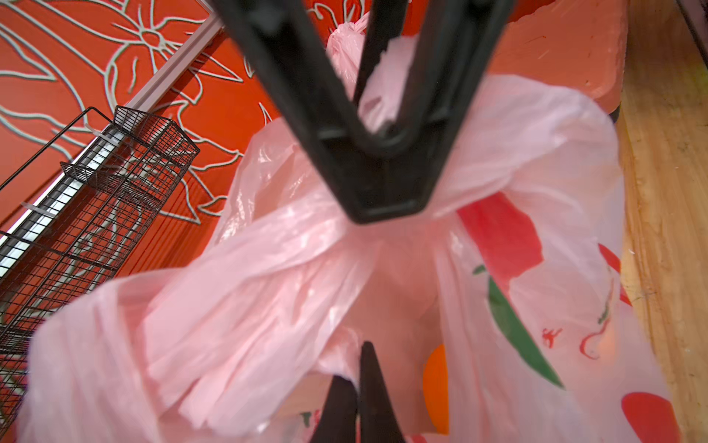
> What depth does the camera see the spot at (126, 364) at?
7.0cm.
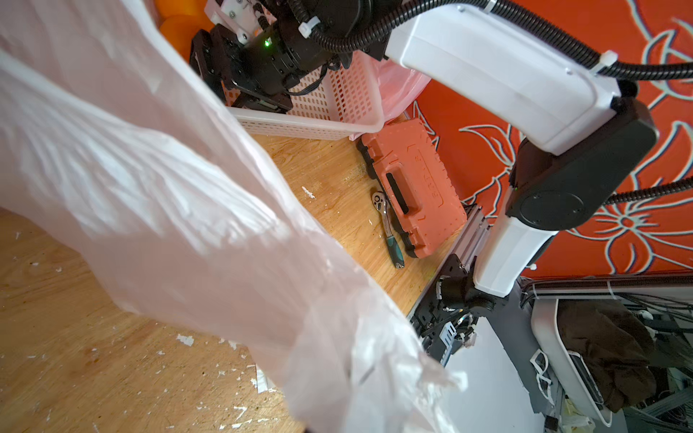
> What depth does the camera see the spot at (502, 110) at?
22.2cm.
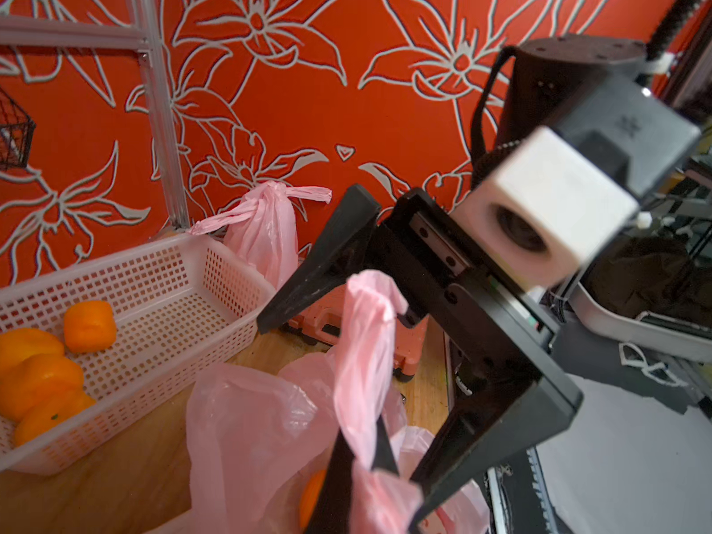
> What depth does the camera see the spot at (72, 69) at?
51.8cm.
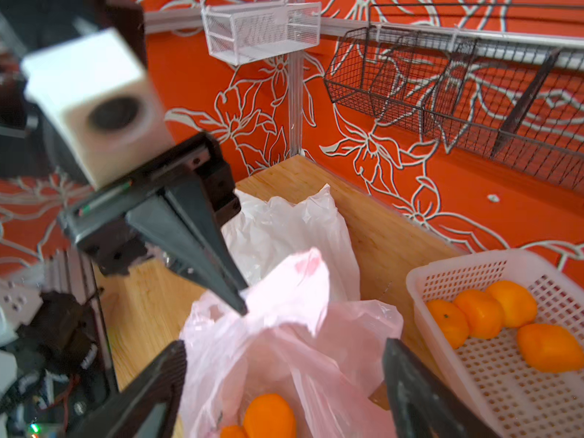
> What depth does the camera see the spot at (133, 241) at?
15.0cm.
